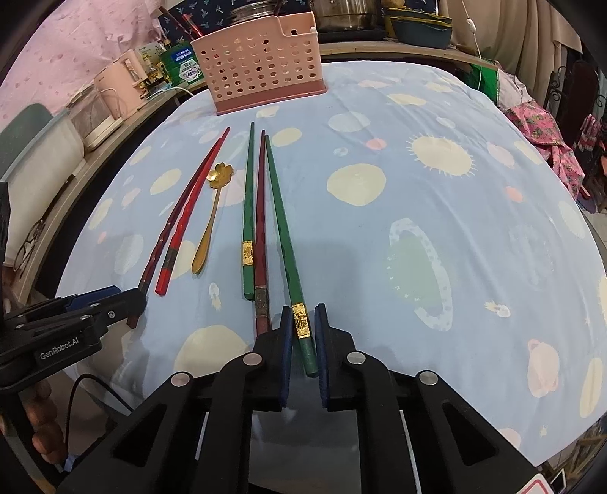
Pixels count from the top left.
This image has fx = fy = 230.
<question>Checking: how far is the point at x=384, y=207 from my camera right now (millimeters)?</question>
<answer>The depth is 155 mm.</answer>
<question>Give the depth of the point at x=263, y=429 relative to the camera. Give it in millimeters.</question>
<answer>94 mm from the camera.</answer>
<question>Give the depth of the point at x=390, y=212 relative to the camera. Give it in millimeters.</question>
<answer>I'd say 151 mm.</answer>
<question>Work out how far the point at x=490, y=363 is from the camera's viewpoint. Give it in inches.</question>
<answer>3.5 in.</answer>
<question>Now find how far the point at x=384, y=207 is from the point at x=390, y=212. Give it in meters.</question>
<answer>They're about 0.007 m apart.</answer>
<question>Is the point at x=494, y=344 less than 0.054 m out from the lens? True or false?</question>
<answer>False.</answer>
